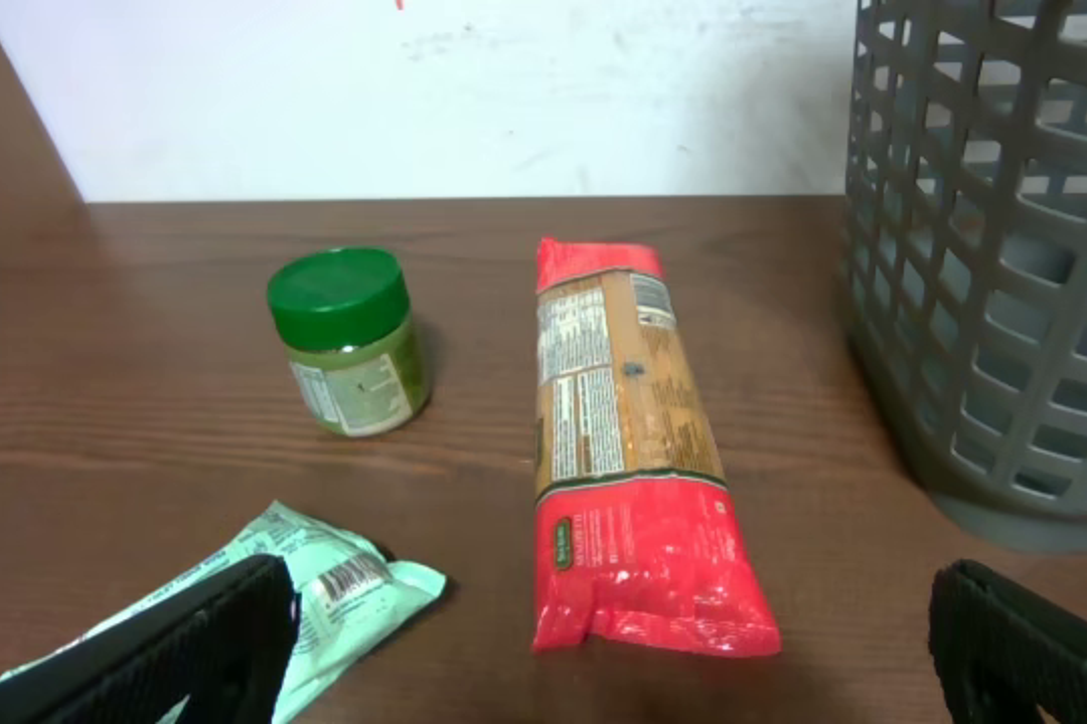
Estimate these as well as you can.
Input: A curtain is lowered over the photo from its top edge. Which of the green-lidded jar or the pale green pouch gets covered first?
Output: the green-lidded jar
Input: Swinging the camera to the right, is the green-lidded jar lost from view later or earlier than the middle of the current shot?
Output: earlier
Input: Panning which way, left or right, would be sensible if you want the green-lidded jar centred in the shot?
Output: left
Input: After turning the picture upside down, would the pale green pouch end up nearer the bottom edge than the green-lidded jar?
Output: no
